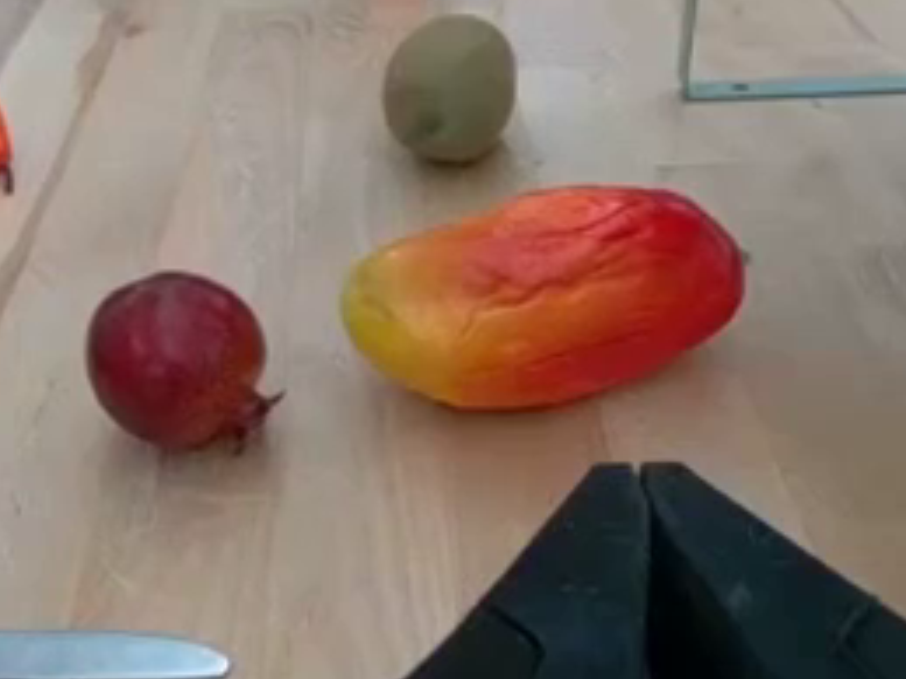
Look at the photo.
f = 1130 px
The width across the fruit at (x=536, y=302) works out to 6.3 cm.
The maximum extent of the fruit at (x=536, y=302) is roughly 11.4 cm.
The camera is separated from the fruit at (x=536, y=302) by 31.8 cm.
